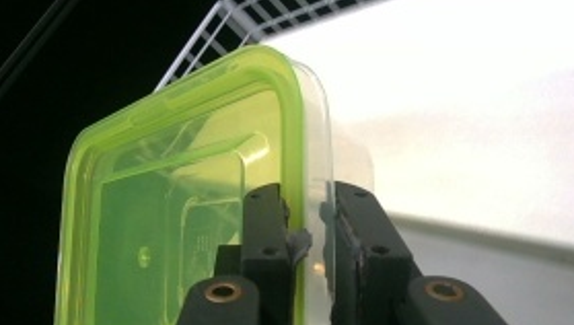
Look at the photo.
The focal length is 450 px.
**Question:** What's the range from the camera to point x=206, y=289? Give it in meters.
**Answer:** Roughly 0.070 m from the viewpoint.

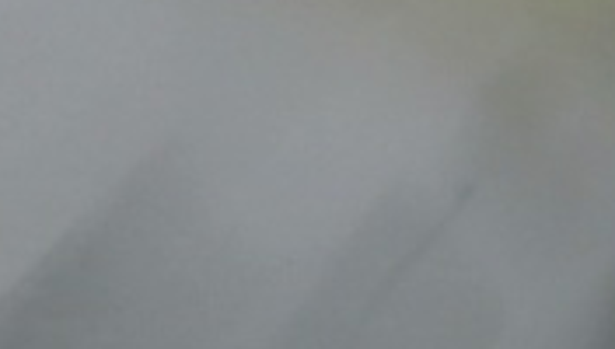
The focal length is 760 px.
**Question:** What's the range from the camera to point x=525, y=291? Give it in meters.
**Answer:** Roughly 0.125 m from the viewpoint.

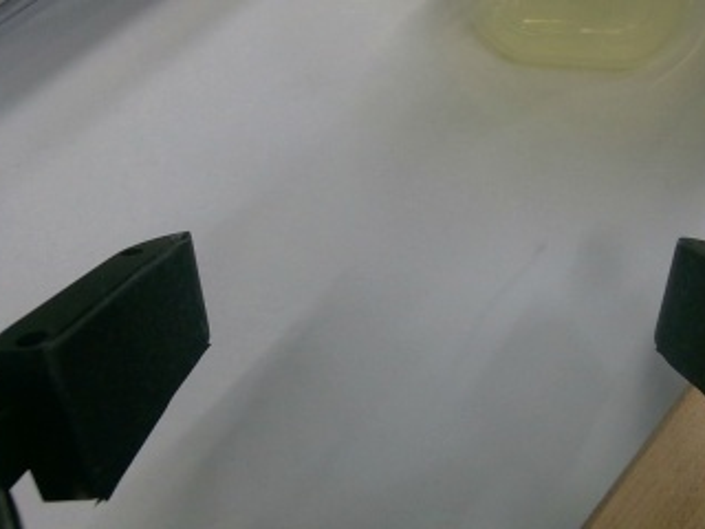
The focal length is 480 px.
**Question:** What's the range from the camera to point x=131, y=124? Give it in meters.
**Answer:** Roughly 0.162 m from the viewpoint.

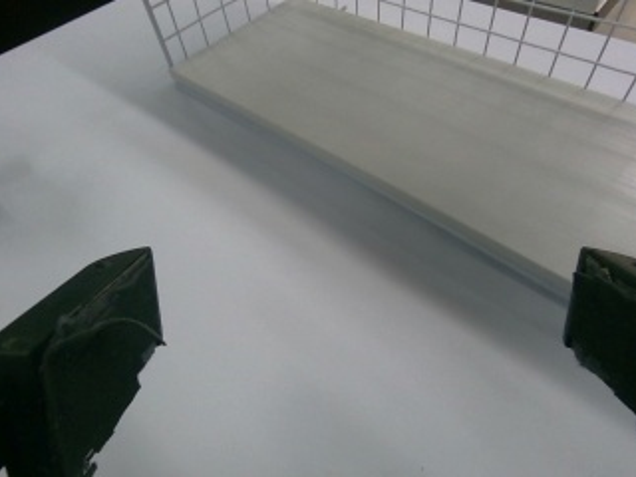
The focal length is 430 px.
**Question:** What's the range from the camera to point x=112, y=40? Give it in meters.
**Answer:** Roughly 0.431 m from the viewpoint.

